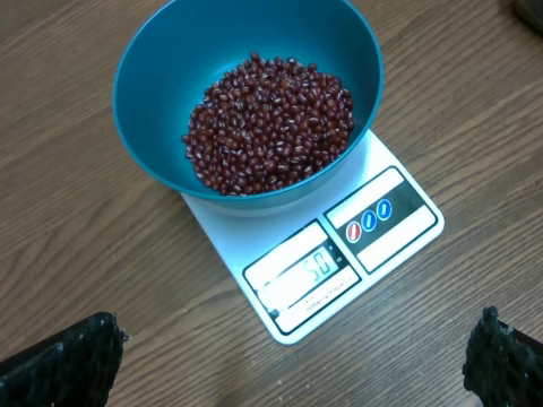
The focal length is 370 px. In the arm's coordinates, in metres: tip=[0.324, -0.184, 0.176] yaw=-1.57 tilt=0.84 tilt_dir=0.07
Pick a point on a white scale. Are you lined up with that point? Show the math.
White scale: pixel (310, 252)
Spot straight below the gripper: (317, 345)
Gap right in the image ~ -0.003 m
Gap up in the image ~ 0.063 m
Image right, in the arm's axes = (cos(yaw), sin(yaw)) = (cos(-1.57), sin(-1.57)) = (0.001, -1.000)
Image up, in the arm's axes = (-sin(yaw), cos(yaw)) = (1.000, 0.001)
Move = gap right * image right + gap up * image up = -0.003 * (0.001, -1.000) + 0.063 * (1.000, 0.001) = (0.063, 0.003) m
Target = tip + move = (0.324, -0.184) + (0.063, 0.003) = (0.387, -0.181) m
Length of the move = sqrt(0.063**2 + 0.003**2) = 0.063 m
Lined up (within 0.02 m)? 0.063 >= 0.02, so no
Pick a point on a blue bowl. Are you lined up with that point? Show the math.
Blue bowl: pixel (201, 34)
Spot straight below the gripper: (317, 345)
Gap right in the image ~ -0.081 m
Gap up in the image ~ 0.217 m
Image right, in the arm's axes = (cos(yaw), sin(yaw)) = (cos(-1.57), sin(-1.57)) = (0.001, -1.000)
Image up, in the arm's axes = (-sin(yaw), cos(yaw)) = (1.000, 0.001)
Move = gap right * image right + gap up * image up = -0.081 * (0.001, -1.000) + 0.217 * (1.000, 0.001) = (0.217, 0.081) m
Target = tip + move = (0.324, -0.184) + (0.217, 0.081) = (0.541, -0.103) m
Length of the move = sqrt(0.217**2 + 0.081**2) = 0.232 m
Lined up (within 0.02 m)? 0.232 >= 0.02, so no
